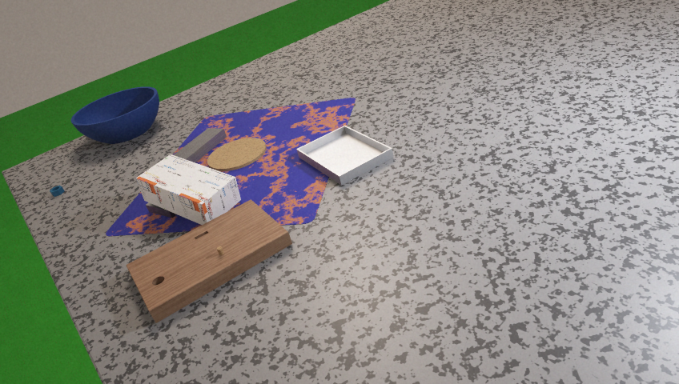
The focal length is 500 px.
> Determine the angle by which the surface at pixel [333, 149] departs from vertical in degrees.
90
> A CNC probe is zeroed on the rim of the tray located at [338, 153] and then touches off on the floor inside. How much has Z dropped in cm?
1
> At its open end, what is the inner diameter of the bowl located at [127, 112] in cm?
14
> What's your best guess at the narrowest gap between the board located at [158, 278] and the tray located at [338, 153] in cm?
10
